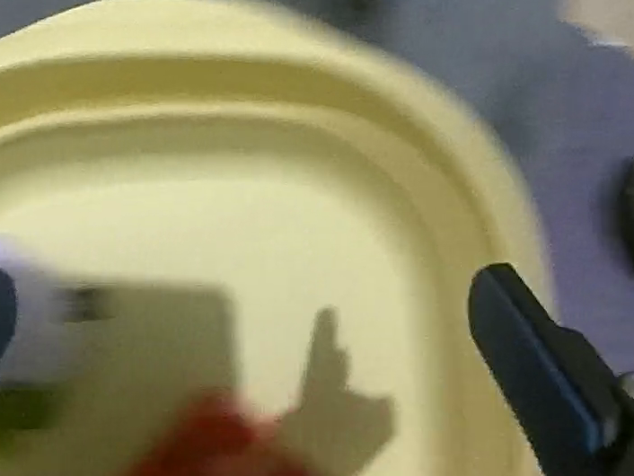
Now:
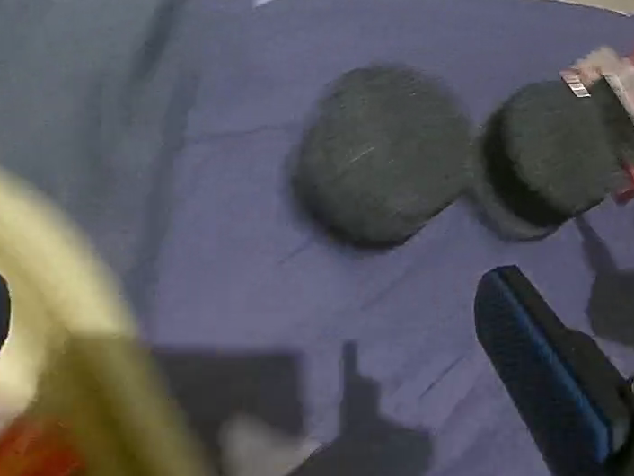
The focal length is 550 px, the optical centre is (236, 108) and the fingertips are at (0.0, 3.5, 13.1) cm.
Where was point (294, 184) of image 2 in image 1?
[612, 207]
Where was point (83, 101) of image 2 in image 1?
[509, 74]
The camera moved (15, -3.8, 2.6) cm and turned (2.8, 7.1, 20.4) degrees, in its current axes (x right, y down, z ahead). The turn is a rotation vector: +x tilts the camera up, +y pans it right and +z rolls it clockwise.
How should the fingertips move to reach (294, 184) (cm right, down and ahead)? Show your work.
Same point in image 1: (612, 207)
Lens distortion: too large to triangulate
Estimated depth ≈ 24.7 cm
Right of the camera = (x - centre x) × depth / focal length = (294 - 236) × 24.7 / 550 = 2.6 cm
Down from the camera = (y - centre y) × depth / focal length = (184 - 108) × 24.7 / 550 = 3.4 cm
From the fingertips = (right, down, depth) - fingertips = (2.6, 3.4, 24.7) - (0.0, 3.5, 13.1) = (2.6, -0.1, 11.6) cm
Would the fingertips close on that exact spot? no
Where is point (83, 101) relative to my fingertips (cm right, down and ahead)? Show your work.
Same point in image 1: (509, 74)
Lens distortion: too large to triangulate
Estimated depth ≈ 22.4 cm
Right of the camera ≈ -6.4 cm
Down from the camera ≈ -0.3 cm
From the fingertips = (right, down, depth) - fingertips = (-6.4, -0.3, 22.4) - (0.0, 3.5, 13.1) = (-6.4, -3.8, 9.3) cm
Would the fingertips close on that exact spot? no
